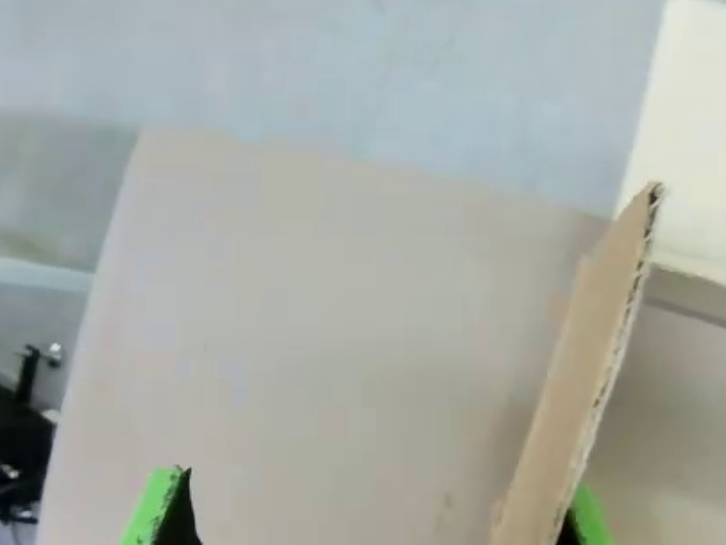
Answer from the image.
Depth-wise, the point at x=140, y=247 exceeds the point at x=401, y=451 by 10.1 centimeters.
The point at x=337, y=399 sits 36.4 centimeters from the camera.
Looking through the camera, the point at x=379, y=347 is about 35.7 centimeters away.
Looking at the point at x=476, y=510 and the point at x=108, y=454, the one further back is the point at x=108, y=454.
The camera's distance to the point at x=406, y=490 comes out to 33.9 centimeters.
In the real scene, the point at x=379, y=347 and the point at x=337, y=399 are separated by 4.0 centimeters, point to point.
